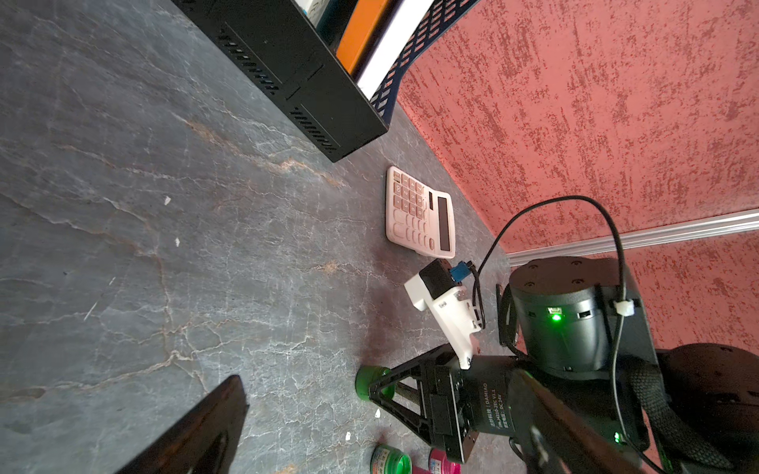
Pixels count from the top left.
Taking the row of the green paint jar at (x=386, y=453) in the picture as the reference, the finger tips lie above it.
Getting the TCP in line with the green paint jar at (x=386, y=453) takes 10 mm right and 236 mm down.
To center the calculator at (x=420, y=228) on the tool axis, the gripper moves 70 mm right and 97 mm down.
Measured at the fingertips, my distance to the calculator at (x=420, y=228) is 346 mm.
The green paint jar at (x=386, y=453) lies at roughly 284 mm from the camera.
